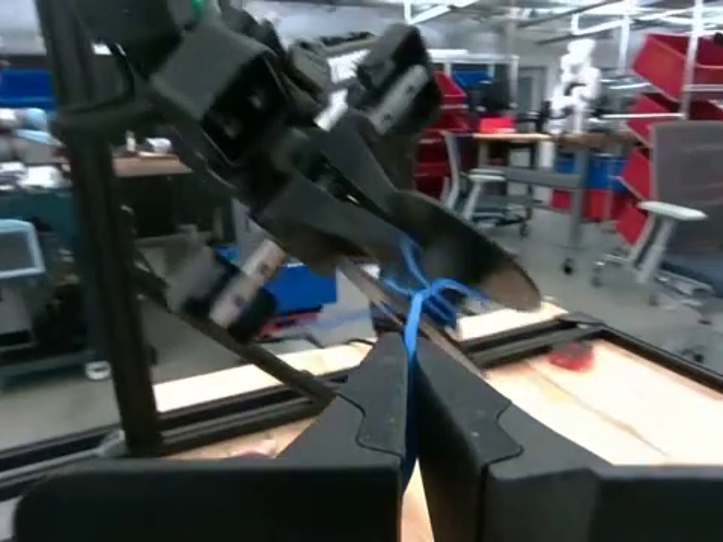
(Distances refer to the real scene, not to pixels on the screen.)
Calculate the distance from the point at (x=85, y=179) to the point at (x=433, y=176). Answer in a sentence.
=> The point at (x=85, y=179) and the point at (x=433, y=176) sit about 4.29 meters from each other.
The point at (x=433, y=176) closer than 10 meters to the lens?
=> Yes
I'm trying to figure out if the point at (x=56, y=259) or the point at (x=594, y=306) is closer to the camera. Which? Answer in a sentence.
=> Between the point at (x=56, y=259) and the point at (x=594, y=306), the one closer to the camera is the point at (x=56, y=259).
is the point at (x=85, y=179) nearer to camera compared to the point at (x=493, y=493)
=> No
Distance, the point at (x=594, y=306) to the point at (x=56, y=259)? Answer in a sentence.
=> A straight line from the point at (x=594, y=306) to the point at (x=56, y=259) would be 2.80 meters long.
